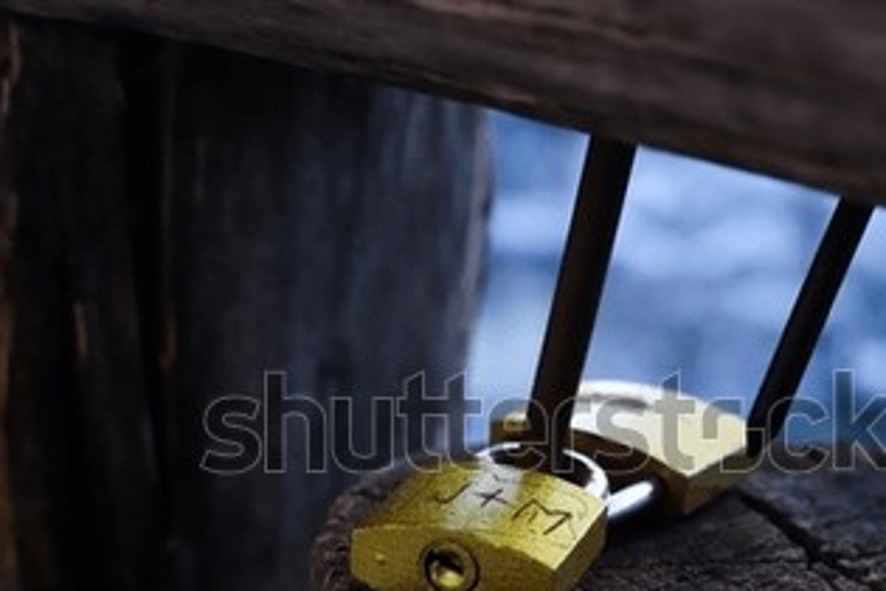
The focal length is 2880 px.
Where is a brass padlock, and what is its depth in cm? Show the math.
Location: (653, 440)
Opposite edges: (499, 420), (755, 462)
Span in pixels = √((755 − 499)² + (462 − 420)²) = 259 px
Physical span ≈ 4.9 cm
Depth = focal length × physical span ÷ span in pixels = 2880 × 4.9 ÷ 259 = 54.5 cm
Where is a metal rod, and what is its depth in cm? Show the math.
Location: (578, 296)
Opposite edges: (541, 468), (611, 142)
Span in pixels = √((611 − 541)² + (468 − 142)²) = 333 px
Physical span ≈ 5.7 cm
Depth = focal length × physical span ÷ span in pixels = 2880 × 5.7 ÷ 333 = 49.3 cm
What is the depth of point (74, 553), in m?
0.60
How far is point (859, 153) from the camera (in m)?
0.40
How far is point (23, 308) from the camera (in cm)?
57.4
